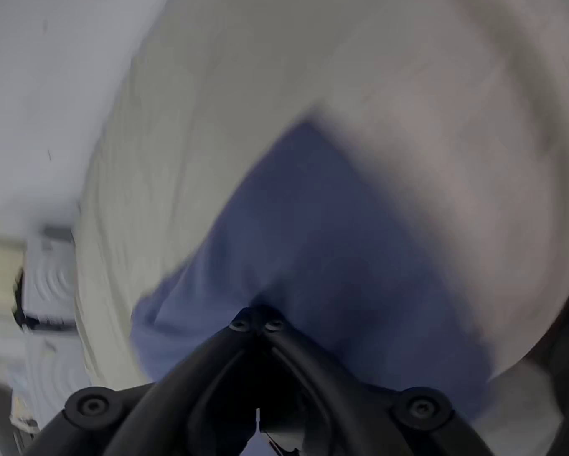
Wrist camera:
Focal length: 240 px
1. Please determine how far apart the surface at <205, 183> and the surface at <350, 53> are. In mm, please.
170 mm.
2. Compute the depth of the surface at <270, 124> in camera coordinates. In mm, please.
169 mm.
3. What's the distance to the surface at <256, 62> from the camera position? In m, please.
0.186 m.
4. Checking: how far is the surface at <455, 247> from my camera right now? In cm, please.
9.1 cm.
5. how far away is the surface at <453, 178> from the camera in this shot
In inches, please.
3.7 in.
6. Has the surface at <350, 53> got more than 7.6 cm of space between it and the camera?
Yes.
